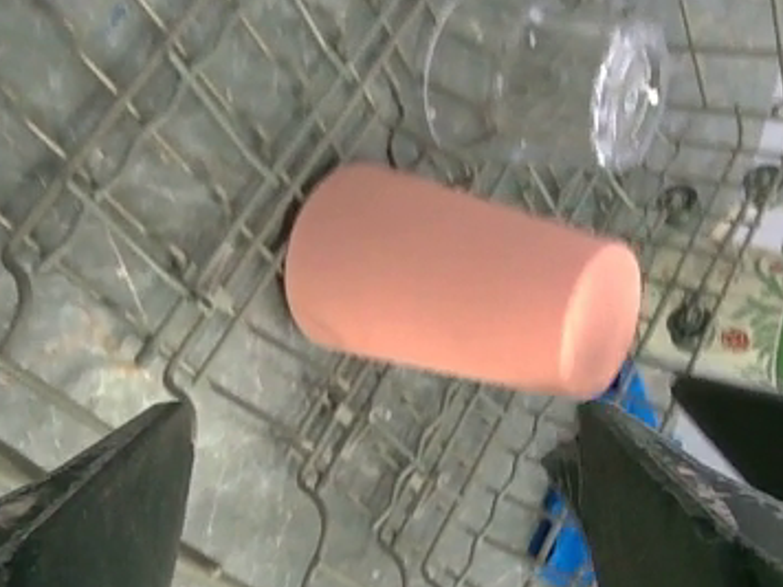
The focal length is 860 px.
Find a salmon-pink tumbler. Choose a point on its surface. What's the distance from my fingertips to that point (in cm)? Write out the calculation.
Where the fingertips would meet: pixel (380, 417), depth ~ 14.9 cm
Salmon-pink tumbler: pixel (412, 273), depth ~ 33.2 cm
Ahead = object depth - fingertip depth = 33.2 - 14.9 = 18.3 cm
Right of the fingertips ~ 0.9 cm
Down from the fingertips ~ -3.2 cm
Total distance = sqrt(ahead**2 + right**2 + down**2) = sqrt(18.3**2 + 0.9**2 + (-3.2)**2) = 18.6 cm
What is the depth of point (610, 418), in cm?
13.2
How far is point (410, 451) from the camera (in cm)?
48.4
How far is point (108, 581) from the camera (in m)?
0.105
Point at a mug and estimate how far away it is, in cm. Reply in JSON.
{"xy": [729, 308], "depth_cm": 63.6}
